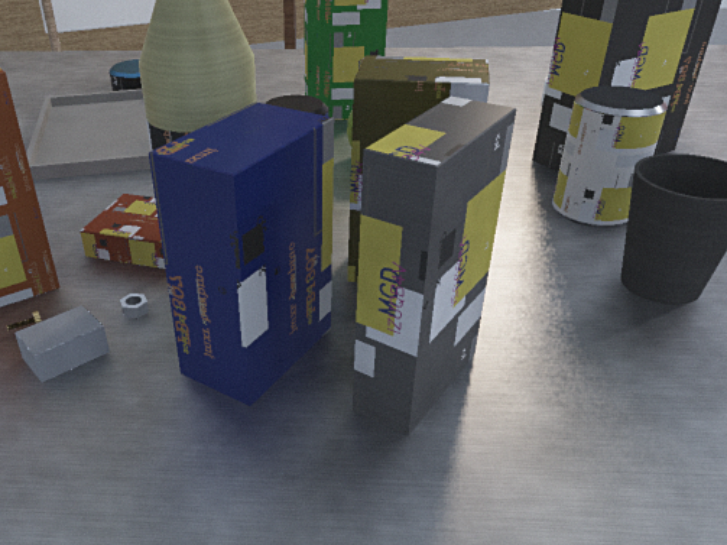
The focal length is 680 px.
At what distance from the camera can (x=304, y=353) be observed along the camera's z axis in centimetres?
48.0

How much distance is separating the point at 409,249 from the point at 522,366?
0.563 ft

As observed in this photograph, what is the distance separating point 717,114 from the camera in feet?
3.04

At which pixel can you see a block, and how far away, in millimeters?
[62, 343], 441 millimeters

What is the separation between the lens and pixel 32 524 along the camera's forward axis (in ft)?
1.13

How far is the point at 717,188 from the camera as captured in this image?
0.56m

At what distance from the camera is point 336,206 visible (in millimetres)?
683

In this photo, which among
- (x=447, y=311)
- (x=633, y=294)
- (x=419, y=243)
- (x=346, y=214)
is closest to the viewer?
(x=419, y=243)

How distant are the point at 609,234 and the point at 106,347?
450mm

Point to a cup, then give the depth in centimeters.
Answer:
(681, 224), 51.2 centimeters

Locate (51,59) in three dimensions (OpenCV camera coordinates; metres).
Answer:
(-0.536, -0.365, 1.127)

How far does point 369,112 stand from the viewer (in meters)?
0.49

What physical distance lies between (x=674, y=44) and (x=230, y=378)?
575 mm

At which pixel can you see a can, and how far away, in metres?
(606, 152), 0.620 metres

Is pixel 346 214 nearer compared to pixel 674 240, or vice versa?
pixel 674 240

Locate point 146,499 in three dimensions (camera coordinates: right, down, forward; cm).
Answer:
(-12.1, 12.7, 36.5)

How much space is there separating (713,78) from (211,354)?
0.93 m

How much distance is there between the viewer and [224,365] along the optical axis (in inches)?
16.74

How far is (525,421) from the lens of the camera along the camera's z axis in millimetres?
436
